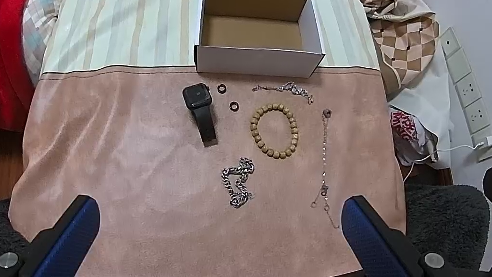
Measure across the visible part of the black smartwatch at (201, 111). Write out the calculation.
True size ≈ 7.7 cm
Edge pixels: (193, 85), (212, 141)
Apparent size = √((212 − 193)² + (141 − 85)²) = 59 px
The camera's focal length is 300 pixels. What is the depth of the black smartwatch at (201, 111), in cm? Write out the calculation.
Depth = focal length × true size / apparent size = 300 × 7.7 / 59 = 39.2 cm
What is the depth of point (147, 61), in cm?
44.0
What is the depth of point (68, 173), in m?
0.364
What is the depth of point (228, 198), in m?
0.369
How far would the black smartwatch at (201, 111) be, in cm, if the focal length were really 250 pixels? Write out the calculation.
Depth = focal length × true size / apparent size = 250 × 7.7 / 59 = 32.6 cm
